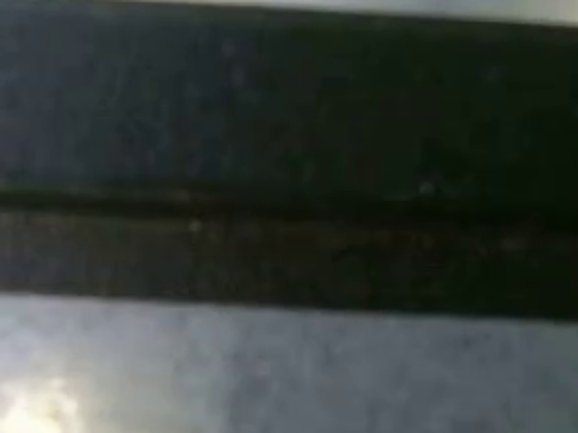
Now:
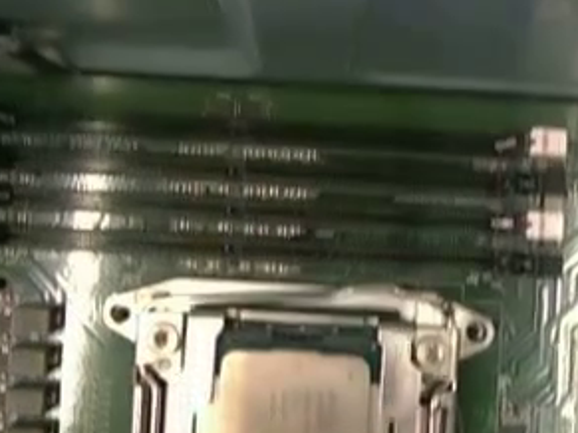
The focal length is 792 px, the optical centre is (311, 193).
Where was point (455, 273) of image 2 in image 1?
out of view
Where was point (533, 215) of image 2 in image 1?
hidden
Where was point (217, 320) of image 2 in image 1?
out of view
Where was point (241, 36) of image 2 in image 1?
hidden
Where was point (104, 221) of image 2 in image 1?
hidden
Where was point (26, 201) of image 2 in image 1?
out of view
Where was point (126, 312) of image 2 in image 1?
out of view
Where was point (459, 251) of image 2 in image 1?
out of view
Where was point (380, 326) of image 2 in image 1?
out of view
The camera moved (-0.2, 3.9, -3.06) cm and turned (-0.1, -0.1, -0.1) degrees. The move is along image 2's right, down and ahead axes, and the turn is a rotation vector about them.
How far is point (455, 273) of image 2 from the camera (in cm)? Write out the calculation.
Same point in image 1: out of view, so can't triangulate
Depth ≈ 20.9 cm
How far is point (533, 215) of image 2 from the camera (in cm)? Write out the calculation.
Same point in image 1: hidden, so can't triangulate
Depth ≈ 19.4 cm
